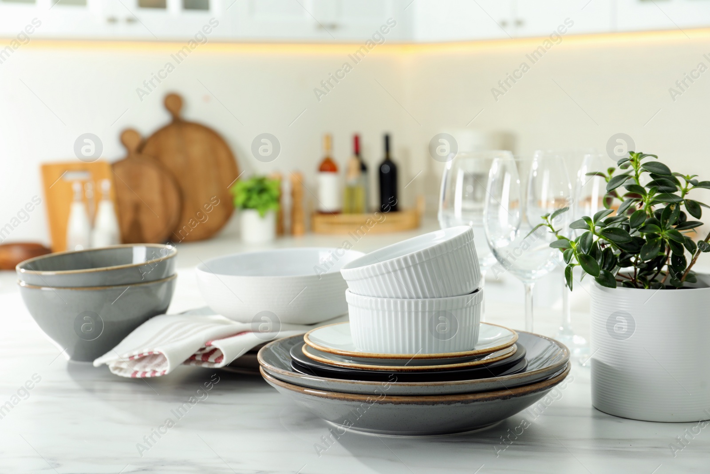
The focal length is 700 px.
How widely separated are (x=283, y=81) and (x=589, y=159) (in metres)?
2.05

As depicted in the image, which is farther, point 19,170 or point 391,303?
point 19,170

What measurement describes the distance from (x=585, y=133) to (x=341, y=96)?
97cm

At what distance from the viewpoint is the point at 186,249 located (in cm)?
246

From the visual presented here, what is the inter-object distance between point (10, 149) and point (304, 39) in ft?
3.48

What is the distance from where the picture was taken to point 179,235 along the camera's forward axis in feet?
8.46

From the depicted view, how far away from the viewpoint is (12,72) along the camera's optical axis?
2.32 meters

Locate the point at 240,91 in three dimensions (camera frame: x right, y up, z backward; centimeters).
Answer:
(-43, 55, -266)

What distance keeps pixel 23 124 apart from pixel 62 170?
221mm

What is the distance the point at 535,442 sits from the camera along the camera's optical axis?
0.60 m

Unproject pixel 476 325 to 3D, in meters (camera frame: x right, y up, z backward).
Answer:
(0.11, -0.08, -0.64)

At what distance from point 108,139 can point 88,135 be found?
0.07 metres

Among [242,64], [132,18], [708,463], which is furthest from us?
[242,64]

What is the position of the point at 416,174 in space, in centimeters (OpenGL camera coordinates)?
(26, 27, -300)

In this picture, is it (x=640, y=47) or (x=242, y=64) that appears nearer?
(x=640, y=47)

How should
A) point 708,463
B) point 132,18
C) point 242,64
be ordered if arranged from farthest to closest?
point 242,64, point 132,18, point 708,463

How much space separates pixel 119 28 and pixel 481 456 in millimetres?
2044

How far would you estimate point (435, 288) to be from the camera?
24.1 inches

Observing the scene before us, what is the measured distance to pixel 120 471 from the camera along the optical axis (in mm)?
563

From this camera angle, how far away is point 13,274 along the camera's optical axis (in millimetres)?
2119

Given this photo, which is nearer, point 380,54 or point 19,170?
point 19,170

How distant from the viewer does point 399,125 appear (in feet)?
9.84

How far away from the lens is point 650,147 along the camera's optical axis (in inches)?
89.4
